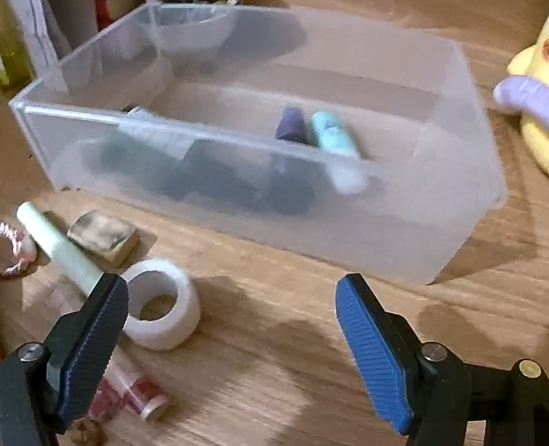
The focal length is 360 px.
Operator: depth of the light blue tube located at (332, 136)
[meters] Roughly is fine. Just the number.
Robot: 0.23
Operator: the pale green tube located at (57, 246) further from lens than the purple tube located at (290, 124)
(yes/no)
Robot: No
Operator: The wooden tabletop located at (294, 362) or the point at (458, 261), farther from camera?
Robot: point at (458, 261)
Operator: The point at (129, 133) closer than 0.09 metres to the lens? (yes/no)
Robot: No
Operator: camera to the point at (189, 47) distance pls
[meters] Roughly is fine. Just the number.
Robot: 0.28
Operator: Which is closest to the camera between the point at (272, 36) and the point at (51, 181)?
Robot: point at (51, 181)
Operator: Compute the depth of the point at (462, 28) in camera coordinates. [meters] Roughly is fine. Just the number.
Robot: 0.28
